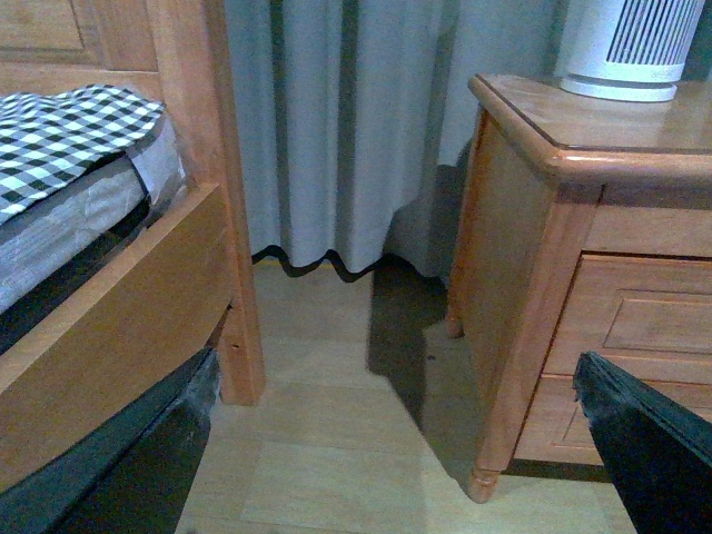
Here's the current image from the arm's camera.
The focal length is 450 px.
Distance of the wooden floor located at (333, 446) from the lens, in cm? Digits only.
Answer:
66.4
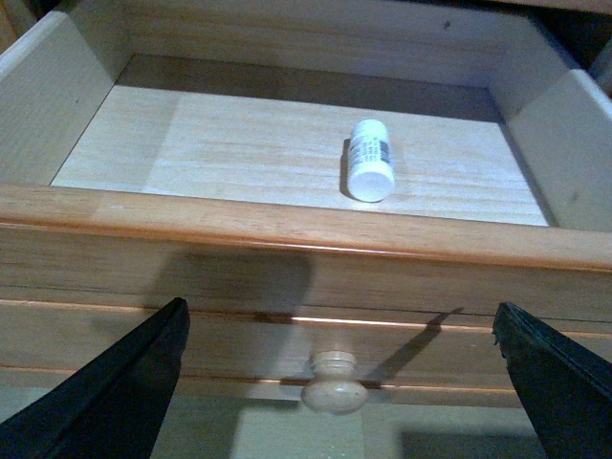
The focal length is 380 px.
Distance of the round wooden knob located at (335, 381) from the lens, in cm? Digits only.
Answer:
14.0
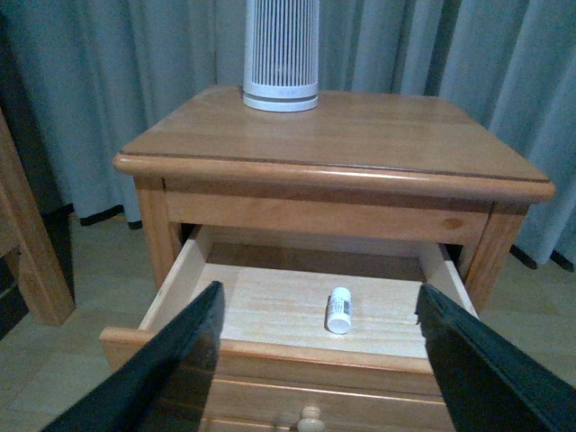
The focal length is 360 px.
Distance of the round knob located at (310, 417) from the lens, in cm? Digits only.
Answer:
31.7
